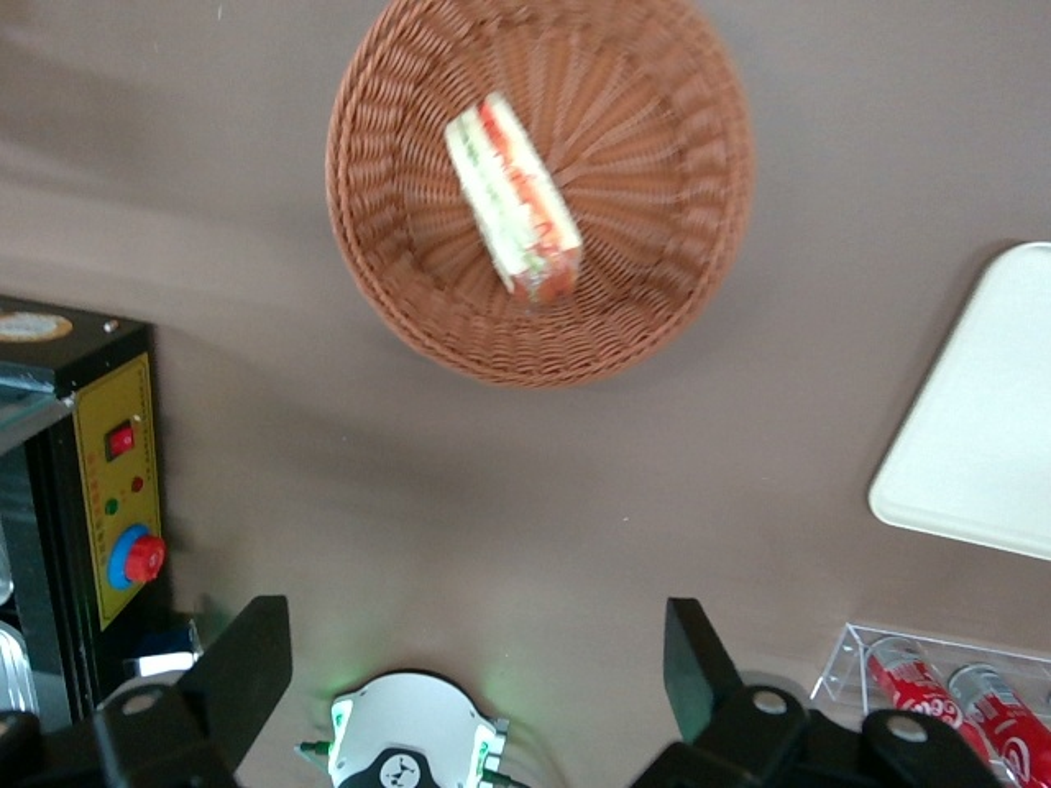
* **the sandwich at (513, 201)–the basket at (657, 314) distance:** 14.8 cm
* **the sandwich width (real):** 5.4 cm
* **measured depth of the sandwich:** 40.1 cm
